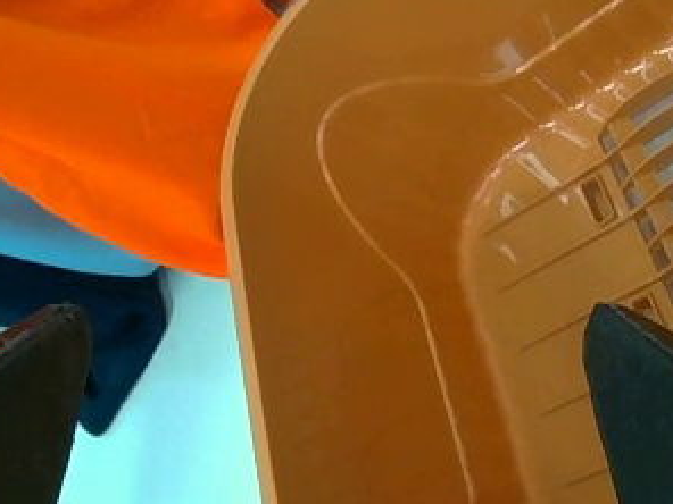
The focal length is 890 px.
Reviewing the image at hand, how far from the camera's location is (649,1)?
37.9 cm

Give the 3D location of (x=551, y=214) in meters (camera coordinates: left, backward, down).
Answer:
(-0.101, -0.419, -0.018)

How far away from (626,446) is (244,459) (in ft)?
1.46

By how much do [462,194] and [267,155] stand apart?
0.12 meters

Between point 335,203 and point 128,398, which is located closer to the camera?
point 335,203

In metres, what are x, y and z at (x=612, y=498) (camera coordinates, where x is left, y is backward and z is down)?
(-0.111, -0.362, 0.099)

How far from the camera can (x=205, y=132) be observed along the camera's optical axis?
48.3 centimetres

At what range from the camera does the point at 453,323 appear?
0.41 meters

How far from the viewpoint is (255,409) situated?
0.997 feet

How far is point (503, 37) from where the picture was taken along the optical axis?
38.8cm

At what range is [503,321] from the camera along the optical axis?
1.369ft

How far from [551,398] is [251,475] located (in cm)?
22.4

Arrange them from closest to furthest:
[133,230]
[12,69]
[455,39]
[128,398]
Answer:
[455,39], [12,69], [133,230], [128,398]

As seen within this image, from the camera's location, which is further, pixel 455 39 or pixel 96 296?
pixel 96 296

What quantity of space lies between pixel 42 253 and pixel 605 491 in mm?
355

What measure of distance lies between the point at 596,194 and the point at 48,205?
0.912 ft

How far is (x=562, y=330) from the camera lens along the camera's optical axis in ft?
1.31

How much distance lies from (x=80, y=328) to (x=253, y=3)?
0.44 meters

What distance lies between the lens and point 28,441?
0.12 meters

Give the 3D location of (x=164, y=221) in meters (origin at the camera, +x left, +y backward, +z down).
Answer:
(0.094, -0.492, -0.017)

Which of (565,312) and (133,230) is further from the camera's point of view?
(133,230)

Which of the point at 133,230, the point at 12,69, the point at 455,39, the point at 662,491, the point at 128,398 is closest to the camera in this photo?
the point at 662,491

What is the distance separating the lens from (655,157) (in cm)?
38.5
